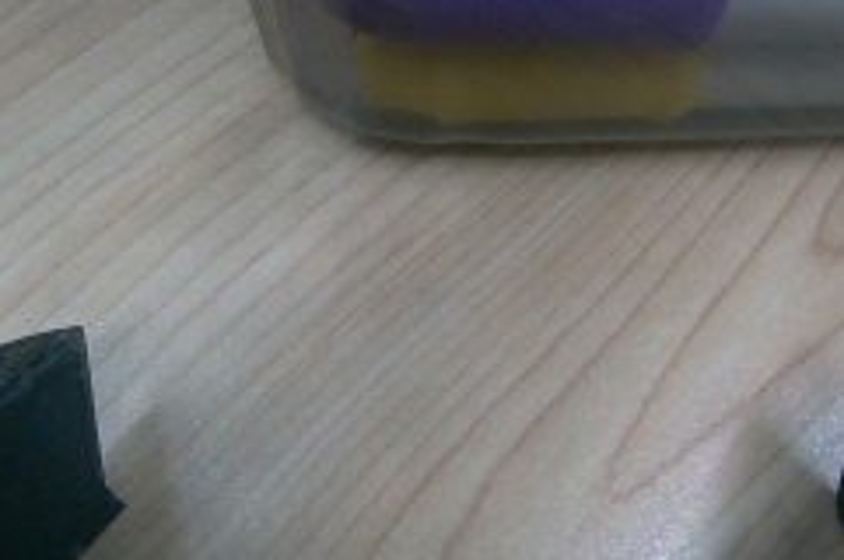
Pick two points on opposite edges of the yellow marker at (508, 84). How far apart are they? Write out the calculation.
Physical size ≈ 4.9 cm
Opposite edges: (361, 78), (703, 92)
Apparent size = sqrt((703 - 361)^2 + (92 - 78)^2) = 342 px
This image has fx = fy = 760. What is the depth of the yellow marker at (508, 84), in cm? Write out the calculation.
Depth = focal length * physical size / apparent size = 760 * 4.9 / 342 = 10.9 cm
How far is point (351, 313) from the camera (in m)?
0.11
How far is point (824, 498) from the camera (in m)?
0.10
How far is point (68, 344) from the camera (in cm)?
8.1
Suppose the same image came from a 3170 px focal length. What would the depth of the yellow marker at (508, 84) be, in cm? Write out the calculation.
Depth = focal length * physical size / apparent size = 3170 * 4.9 / 342 = 45.4 cm
